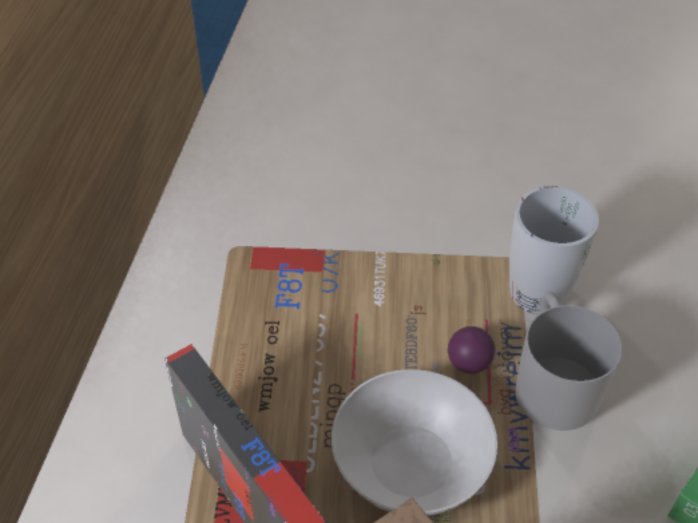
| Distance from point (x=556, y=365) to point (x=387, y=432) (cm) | 17.0 |
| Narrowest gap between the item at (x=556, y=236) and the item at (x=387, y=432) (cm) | 12.6 |
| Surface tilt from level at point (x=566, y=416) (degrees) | 88 |
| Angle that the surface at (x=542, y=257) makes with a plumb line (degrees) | 1 |
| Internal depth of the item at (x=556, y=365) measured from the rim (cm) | 7.3 |
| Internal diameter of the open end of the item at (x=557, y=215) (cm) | 6.6 |
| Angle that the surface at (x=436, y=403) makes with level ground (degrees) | 45 |
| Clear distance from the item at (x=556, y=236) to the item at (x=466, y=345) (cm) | 5.9 |
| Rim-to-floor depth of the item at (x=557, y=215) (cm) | 10.1 |
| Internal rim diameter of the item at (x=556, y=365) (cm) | 7.7 |
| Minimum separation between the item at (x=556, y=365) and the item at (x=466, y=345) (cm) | 2.4 |
